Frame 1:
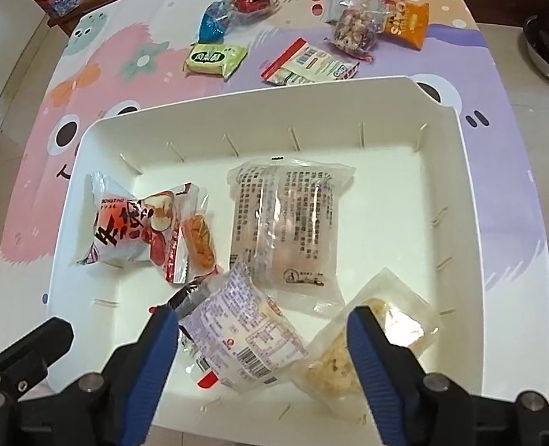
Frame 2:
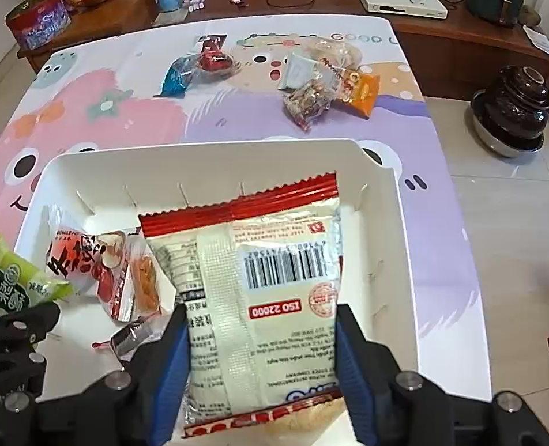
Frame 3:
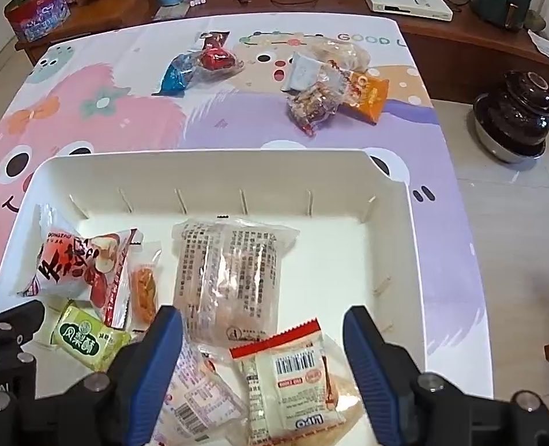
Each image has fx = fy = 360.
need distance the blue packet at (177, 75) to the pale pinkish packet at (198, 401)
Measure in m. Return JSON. {"answer_m": 0.378}
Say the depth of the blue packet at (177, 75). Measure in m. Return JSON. {"answer_m": 0.415}
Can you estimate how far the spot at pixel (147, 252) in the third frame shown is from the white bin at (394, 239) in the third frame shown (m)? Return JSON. {"answer_m": 0.217}
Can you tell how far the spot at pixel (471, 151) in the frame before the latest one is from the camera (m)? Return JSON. {"answer_m": 1.214}
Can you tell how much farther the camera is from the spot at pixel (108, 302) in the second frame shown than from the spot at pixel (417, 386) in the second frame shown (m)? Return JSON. {"answer_m": 0.208}
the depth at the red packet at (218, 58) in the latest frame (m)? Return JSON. {"answer_m": 0.410}
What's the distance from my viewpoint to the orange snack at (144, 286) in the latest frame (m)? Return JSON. {"answer_m": 0.273}
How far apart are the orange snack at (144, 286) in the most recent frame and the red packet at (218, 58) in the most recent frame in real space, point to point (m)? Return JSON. {"answer_m": 0.298}
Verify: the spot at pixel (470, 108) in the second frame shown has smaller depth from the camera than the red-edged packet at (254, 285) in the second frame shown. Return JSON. {"answer": false}
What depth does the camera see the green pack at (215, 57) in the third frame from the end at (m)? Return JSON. {"answer_m": 0.371}
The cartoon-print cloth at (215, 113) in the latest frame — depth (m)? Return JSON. {"answer_m": 0.402}
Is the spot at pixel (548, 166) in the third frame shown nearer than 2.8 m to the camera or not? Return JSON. {"answer": true}
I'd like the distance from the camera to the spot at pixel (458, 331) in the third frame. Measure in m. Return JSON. {"answer_m": 0.269}
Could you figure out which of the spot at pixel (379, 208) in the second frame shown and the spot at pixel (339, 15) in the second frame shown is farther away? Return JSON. {"answer": "spot at pixel (339, 15) in the second frame shown"}
